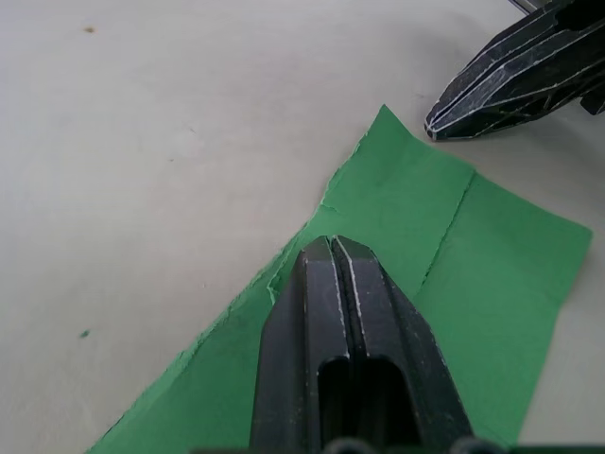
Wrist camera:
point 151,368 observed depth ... 3.4 in
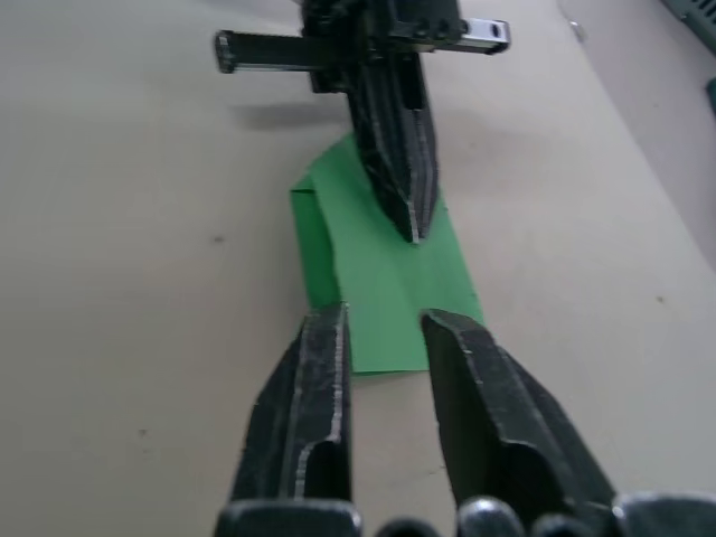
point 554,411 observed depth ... 2.6 in
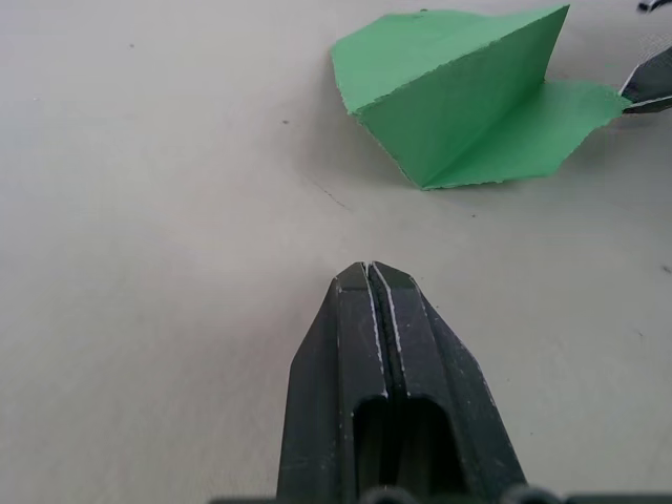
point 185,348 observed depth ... 4.2 in
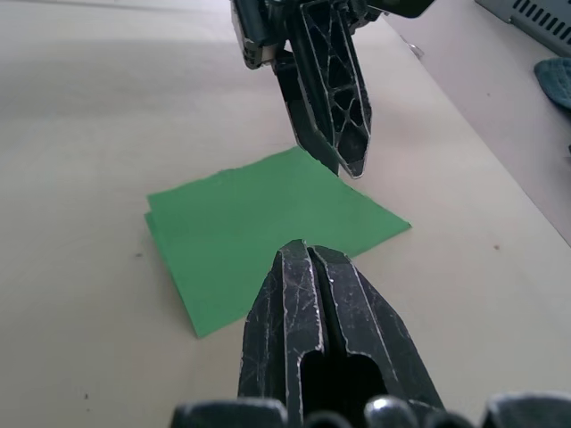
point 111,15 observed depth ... 10.7 in
